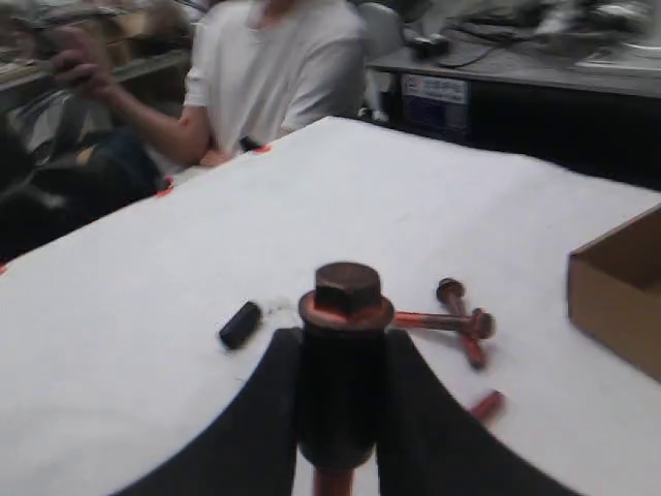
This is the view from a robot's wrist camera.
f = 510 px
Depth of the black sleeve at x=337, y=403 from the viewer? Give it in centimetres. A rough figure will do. about 10 cm
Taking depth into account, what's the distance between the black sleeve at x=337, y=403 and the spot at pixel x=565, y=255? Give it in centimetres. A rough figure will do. about 30 cm
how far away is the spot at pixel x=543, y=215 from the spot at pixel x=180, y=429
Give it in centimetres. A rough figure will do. about 30 cm
